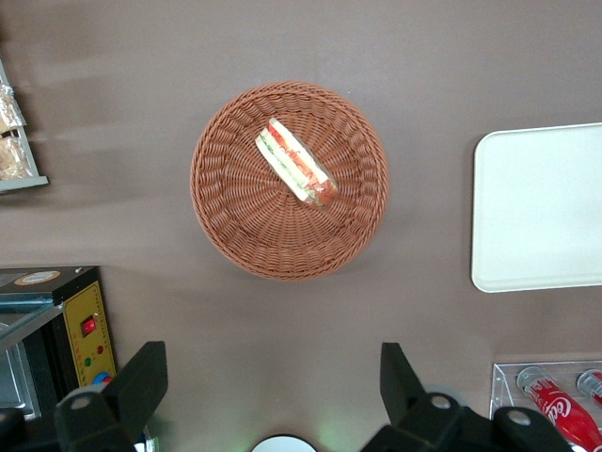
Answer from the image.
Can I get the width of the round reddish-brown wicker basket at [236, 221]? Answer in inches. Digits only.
11.5

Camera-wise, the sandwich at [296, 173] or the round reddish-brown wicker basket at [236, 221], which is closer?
sandwich

